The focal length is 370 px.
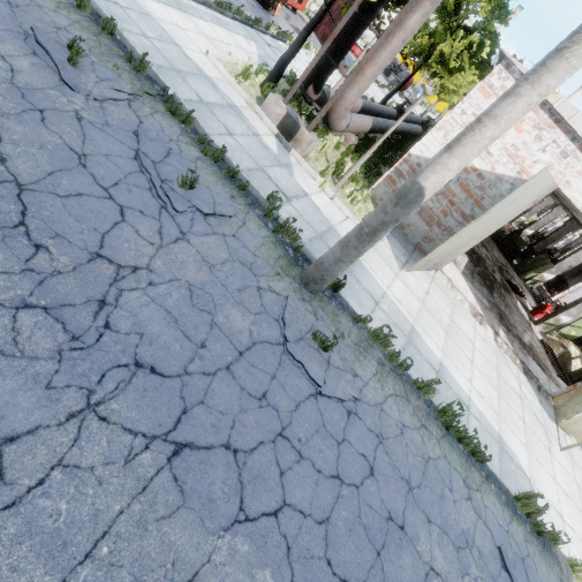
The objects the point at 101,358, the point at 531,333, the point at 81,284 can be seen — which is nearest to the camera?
the point at 101,358

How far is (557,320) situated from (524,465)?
34.1 ft

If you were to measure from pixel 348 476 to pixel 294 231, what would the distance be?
425 cm

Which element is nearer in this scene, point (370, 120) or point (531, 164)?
point (531, 164)

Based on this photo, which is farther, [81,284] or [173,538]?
[81,284]

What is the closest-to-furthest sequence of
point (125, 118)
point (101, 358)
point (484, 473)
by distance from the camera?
point (101, 358) < point (125, 118) < point (484, 473)

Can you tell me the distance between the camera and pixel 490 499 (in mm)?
6532

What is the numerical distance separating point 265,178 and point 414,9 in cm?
521

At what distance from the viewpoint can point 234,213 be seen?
20.8 feet

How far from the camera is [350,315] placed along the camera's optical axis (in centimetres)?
710

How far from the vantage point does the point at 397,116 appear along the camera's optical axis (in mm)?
19477

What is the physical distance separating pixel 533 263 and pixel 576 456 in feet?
43.6

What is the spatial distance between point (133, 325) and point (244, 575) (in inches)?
104

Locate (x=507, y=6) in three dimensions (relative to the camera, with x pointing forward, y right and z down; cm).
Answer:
(1887, 1125, -1479)

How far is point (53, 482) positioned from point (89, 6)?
8.40 m

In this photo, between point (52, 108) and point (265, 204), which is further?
point (265, 204)

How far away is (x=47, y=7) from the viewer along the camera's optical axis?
257 inches

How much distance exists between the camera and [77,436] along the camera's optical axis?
124 inches

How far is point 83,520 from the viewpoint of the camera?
287cm

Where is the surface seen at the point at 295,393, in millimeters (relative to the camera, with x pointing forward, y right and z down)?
(5016, 61, 1388)

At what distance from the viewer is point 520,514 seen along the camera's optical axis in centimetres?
688

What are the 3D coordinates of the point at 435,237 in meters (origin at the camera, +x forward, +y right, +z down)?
(11.84, 4.65, -1.72)

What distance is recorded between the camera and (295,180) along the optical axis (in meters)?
9.01
